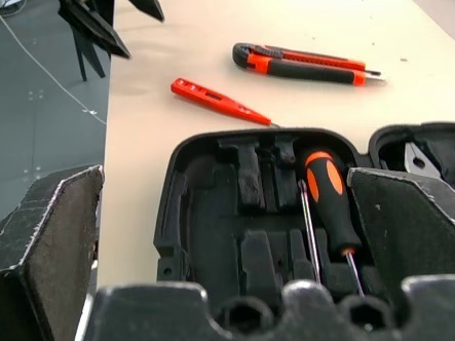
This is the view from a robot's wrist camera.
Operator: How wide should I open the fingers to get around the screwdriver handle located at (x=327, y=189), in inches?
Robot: 1 inch
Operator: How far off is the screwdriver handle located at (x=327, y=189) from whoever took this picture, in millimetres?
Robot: 280 millimetres
